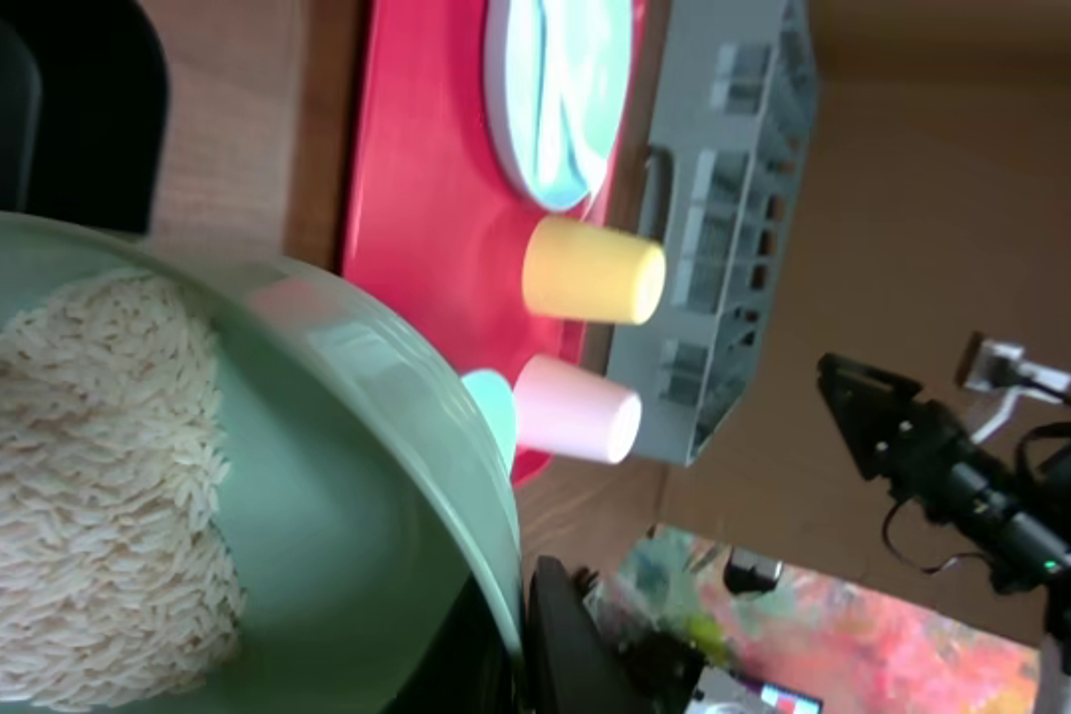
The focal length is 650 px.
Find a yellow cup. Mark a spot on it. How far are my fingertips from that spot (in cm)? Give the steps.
Where the fingertips would meet: pixel (518, 587), depth ≈ 9.5 cm
Yellow cup: pixel (592, 266), depth ≈ 42.6 cm
Forward = object depth - fingertip depth = 42.6 - 9.5 = 33.1 cm
Right of the fingertips ≈ 4.5 cm
Down from the fingertips ≈ -9.5 cm
Total distance = √(forward² + right² + down²) = √(33.1² + 4.5² + (-9.5)²) = 34.7 cm
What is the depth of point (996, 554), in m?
0.45
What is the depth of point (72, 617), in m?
0.11
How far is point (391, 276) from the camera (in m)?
0.33
